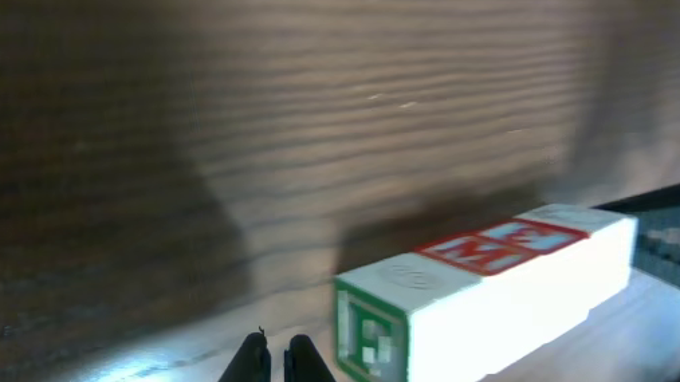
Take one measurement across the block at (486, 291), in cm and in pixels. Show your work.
Physical span ≈ 4.3 cm
Endpoints: (466, 234), (512, 364)
Span in the image = √((512 - 466)² + (364 - 234)²) = 138 px
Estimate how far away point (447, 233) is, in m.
0.155
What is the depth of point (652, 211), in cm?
16.3
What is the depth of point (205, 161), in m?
0.101
